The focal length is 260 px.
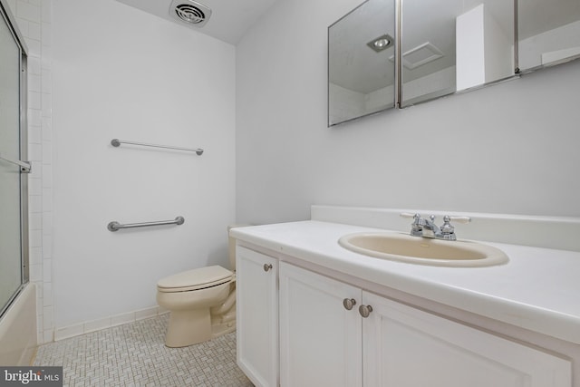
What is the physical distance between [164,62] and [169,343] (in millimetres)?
1980

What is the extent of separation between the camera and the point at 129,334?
168 centimetres

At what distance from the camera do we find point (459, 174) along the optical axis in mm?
961

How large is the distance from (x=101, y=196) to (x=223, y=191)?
88cm

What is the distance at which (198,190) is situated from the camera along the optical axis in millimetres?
2150

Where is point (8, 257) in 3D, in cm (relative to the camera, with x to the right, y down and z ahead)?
(-139, 32, 126)

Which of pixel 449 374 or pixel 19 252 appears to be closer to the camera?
pixel 449 374

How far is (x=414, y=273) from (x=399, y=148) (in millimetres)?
746

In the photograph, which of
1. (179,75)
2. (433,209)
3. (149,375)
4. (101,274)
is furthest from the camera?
(179,75)

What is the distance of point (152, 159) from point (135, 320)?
1.19 m

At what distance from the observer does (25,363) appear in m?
1.27

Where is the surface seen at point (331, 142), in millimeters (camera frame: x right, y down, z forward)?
(236, -290, 1464)

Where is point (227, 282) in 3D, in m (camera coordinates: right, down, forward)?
(-0.40, 0.56, 1.61)

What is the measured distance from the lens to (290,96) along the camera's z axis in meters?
1.75

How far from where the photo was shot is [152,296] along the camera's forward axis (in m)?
1.92

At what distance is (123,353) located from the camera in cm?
147

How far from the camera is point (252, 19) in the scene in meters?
2.04

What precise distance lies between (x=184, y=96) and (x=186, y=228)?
1.08 metres

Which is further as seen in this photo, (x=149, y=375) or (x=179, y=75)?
(x=179, y=75)

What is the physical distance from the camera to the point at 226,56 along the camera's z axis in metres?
2.31

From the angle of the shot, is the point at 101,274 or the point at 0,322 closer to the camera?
the point at 0,322

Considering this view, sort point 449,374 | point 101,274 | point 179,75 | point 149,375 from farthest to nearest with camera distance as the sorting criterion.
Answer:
point 179,75, point 101,274, point 149,375, point 449,374

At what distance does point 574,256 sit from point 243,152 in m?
2.03
